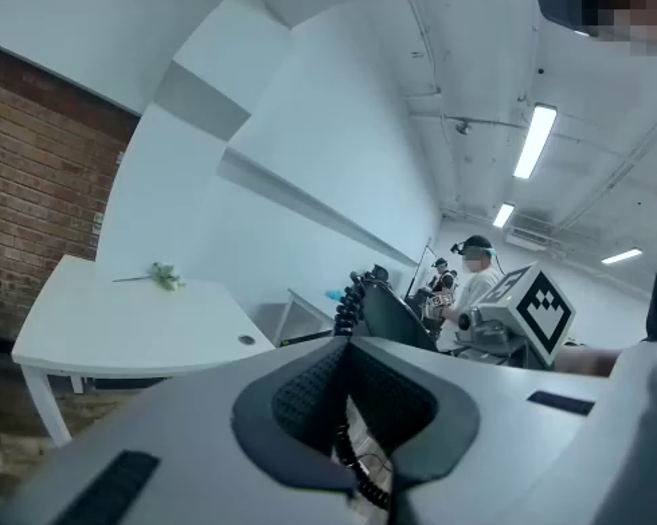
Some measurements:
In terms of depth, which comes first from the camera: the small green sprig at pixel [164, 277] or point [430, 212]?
small green sprig at pixel [164, 277]
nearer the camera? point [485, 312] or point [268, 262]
point [485, 312]
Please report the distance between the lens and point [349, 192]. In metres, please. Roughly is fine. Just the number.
1.6
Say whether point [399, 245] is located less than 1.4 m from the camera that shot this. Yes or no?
No
